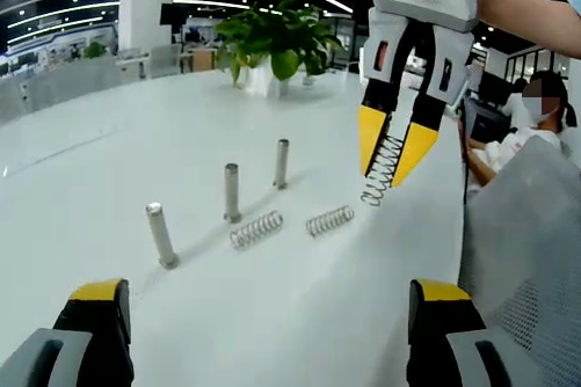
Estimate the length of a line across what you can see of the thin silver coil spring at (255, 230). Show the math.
Real size ≈ 5.3 cm
Endpoints: (231, 242), (282, 217)
Size in the image = √((282 − 231)² + (242 − 217)²) = 57 px
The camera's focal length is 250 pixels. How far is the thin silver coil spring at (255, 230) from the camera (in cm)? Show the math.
Depth = focal length × real size ÷ size in the image = 250 × 5.3 ÷ 57 = 23.2 cm
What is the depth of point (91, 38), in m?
3.907
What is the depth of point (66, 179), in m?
0.272
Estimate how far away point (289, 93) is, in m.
0.764
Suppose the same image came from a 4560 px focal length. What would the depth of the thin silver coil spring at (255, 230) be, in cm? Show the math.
Depth = focal length × real size ÷ size in the image = 4560 × 5.3 ÷ 57 = 424.0 cm
